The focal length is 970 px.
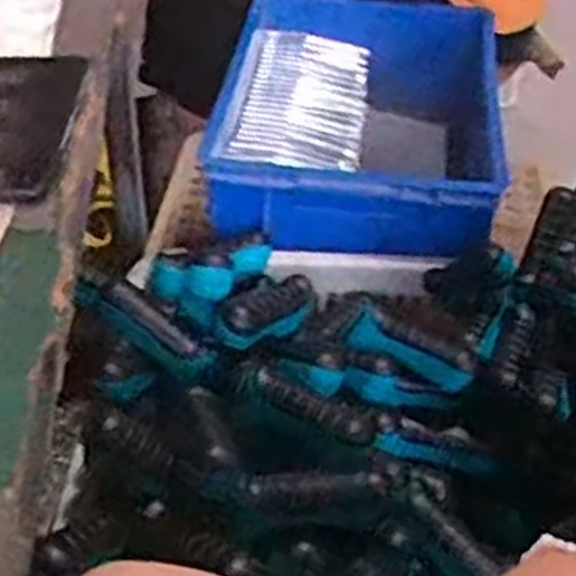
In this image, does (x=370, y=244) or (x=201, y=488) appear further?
(x=370, y=244)

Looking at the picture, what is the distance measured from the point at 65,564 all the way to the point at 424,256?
0.457 m

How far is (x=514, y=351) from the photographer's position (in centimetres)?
81.8

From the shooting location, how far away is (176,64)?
1382mm

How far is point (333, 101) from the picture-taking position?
124.4cm

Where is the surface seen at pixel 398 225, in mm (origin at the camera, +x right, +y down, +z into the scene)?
(107, -61, 936)

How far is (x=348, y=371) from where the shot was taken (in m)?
0.824

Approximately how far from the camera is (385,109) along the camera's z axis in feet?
4.135

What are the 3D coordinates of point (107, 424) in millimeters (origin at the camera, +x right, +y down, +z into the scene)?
(-125, 94, 684)

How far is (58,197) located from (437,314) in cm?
48.3

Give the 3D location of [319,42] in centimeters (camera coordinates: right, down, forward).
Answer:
(4.0, -31.4, 122.3)

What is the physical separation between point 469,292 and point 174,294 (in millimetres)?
285

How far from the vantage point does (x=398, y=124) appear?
4.169 feet

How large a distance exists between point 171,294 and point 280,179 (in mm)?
153

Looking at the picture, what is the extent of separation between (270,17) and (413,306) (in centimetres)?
47.3

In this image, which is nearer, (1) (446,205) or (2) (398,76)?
(1) (446,205)

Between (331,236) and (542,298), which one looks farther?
(331,236)

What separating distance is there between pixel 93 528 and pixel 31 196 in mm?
261

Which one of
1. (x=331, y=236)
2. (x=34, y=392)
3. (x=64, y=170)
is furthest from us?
(x=331, y=236)

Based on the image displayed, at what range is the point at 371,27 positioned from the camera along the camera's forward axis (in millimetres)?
1213

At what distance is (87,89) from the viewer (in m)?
0.678

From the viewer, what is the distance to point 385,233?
94.4 centimetres

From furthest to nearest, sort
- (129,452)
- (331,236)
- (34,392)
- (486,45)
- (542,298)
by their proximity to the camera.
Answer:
1. (486,45)
2. (331,236)
3. (542,298)
4. (129,452)
5. (34,392)
